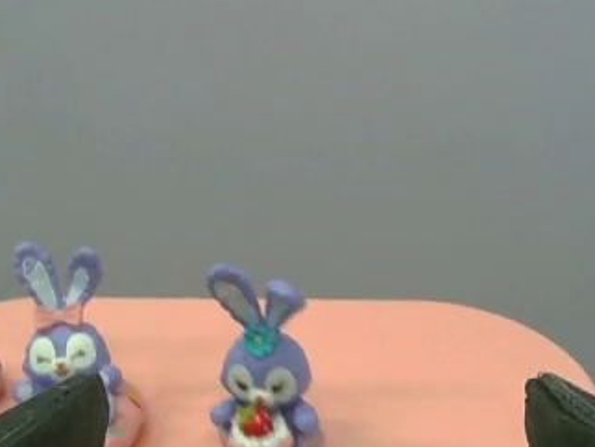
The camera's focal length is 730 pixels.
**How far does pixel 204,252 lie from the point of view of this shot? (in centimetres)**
63.4 cm

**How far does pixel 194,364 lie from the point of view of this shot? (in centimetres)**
37.7 cm

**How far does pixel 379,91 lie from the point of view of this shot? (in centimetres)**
55.6 cm

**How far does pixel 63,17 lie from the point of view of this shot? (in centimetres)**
57.0 cm

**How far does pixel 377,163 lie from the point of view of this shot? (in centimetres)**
57.9 cm

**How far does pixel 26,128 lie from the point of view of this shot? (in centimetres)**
61.1 cm

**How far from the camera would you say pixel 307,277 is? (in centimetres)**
63.1 cm

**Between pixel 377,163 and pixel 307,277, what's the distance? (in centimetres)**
12.1 cm

